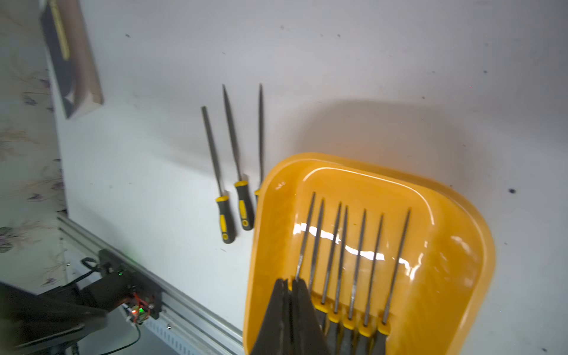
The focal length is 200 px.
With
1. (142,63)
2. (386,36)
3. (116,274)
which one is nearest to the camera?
(386,36)

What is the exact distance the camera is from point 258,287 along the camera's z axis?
20.8cm

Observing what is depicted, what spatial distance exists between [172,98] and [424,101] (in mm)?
310

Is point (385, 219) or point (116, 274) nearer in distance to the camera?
point (385, 219)

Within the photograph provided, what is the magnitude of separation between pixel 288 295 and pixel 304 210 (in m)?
0.148

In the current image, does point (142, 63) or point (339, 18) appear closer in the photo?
point (339, 18)

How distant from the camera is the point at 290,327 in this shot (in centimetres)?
7.0

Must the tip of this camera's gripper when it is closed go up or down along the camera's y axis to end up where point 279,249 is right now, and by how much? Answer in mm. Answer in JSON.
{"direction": "down", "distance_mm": 27}

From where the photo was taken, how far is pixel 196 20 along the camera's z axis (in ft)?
0.823

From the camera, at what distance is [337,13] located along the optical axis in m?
0.187

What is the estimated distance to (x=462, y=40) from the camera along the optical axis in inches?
6.14

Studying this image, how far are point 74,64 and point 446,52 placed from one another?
1.737 ft

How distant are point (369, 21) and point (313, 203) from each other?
170 mm

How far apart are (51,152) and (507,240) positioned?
0.840 meters

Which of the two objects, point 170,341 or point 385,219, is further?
point 170,341

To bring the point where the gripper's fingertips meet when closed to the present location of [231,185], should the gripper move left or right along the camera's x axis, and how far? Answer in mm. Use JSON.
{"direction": "left", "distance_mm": 74}

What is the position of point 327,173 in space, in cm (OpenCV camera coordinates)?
(4.5, -0.3, 21.4)

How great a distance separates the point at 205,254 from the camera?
1.039ft

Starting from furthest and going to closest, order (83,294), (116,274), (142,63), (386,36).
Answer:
1. (116,274)
2. (83,294)
3. (142,63)
4. (386,36)

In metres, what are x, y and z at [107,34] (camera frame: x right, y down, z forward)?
(-0.290, -0.216, 0.324)

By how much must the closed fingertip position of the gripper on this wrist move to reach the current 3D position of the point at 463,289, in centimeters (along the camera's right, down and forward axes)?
(12.8, 2.5, 4.8)

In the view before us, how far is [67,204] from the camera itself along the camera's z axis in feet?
1.604

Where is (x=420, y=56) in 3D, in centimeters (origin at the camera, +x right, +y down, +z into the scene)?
(11.4, -9.4, 16.8)

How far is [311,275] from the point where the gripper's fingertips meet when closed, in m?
0.155

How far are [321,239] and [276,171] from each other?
104 millimetres

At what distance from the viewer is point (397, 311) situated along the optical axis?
206 mm

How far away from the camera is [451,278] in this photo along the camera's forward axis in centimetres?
16.1
